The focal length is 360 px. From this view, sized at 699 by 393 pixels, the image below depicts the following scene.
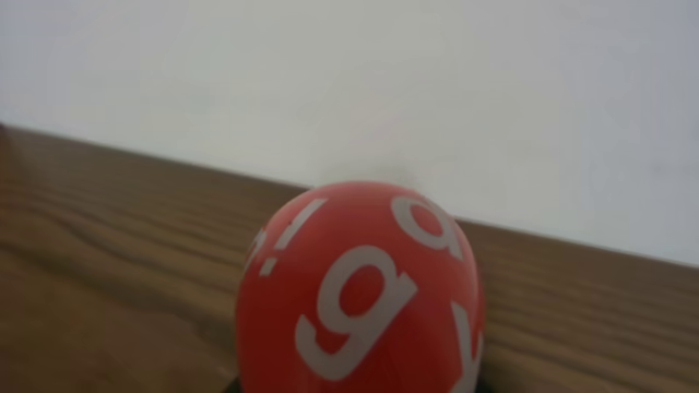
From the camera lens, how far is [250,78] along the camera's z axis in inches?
5.89

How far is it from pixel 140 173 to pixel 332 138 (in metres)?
0.11

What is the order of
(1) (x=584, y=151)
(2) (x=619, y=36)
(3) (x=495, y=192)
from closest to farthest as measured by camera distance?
(2) (x=619, y=36), (1) (x=584, y=151), (3) (x=495, y=192)

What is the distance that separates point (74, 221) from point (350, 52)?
0.14 meters

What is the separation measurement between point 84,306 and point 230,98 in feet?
0.33

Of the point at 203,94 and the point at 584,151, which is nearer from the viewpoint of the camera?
the point at 584,151

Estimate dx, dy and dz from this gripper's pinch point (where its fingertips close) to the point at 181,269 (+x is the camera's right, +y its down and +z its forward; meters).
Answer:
(-0.066, -0.005, 0.043)

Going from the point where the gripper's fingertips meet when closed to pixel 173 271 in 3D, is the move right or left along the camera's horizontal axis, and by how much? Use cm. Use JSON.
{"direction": "left", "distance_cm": 6.9}

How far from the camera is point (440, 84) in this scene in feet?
0.41

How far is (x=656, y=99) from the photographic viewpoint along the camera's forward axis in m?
0.11

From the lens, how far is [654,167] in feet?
0.40

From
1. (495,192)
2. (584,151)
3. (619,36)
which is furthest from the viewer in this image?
(495,192)

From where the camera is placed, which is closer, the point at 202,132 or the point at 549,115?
the point at 549,115

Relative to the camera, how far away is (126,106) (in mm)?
184

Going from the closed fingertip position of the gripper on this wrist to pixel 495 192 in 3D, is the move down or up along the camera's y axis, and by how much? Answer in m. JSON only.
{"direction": "up", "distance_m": 0.036}

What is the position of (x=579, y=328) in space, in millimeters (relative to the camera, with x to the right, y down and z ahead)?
(78, 45, 121)

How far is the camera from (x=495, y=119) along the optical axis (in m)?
0.13

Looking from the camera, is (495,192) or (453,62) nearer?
(453,62)

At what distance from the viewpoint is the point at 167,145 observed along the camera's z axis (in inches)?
7.59

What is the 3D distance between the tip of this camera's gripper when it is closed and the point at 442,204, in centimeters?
8.2

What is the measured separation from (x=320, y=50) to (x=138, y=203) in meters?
0.11

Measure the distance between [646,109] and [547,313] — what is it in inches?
2.92

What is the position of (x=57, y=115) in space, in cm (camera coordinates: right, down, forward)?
(-17.4, -4.8, 20.7)

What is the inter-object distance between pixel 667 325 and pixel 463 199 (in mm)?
82

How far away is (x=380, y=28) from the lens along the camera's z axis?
12.1 centimetres

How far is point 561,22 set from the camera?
0.10 metres

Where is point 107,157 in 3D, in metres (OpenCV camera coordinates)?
(-0.139, -0.022, 0.199)
